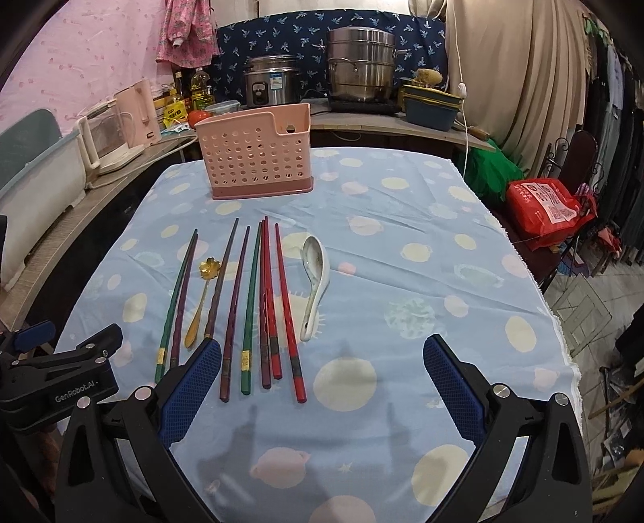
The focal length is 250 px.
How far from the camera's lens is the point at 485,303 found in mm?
239

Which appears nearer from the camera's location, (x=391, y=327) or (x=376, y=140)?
(x=391, y=327)

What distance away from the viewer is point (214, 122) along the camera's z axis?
0.309 meters

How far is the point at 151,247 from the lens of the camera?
32.6 centimetres

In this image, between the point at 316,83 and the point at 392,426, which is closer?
the point at 392,426

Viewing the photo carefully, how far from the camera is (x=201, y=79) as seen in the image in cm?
78.1

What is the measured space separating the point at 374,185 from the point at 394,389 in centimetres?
34.5

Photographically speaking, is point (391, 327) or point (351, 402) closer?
point (351, 402)

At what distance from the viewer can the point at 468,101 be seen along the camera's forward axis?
0.843 meters

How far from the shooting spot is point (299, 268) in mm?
284

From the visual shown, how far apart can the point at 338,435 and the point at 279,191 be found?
0.367 meters

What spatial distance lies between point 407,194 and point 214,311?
35.1cm

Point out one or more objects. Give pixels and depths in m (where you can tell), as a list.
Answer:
- blue spotted tablecloth (402,250): 0.302 m
- white ceramic spoon (314,277): 0.274 m
- rice cooker (271,82): 0.787 m
- red bag (547,209)
- gold flower spoon (209,269): 0.277 m
- pink perforated utensil holder (257,157): 0.359 m

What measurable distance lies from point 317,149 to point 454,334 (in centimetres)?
52.8

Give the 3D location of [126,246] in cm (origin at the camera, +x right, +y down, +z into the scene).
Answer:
(-34.5, -4.3, 33.5)

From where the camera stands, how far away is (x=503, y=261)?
0.285 metres

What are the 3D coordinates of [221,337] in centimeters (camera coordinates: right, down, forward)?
(-9.9, 6.5, 22.3)

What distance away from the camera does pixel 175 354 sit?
0.205 metres
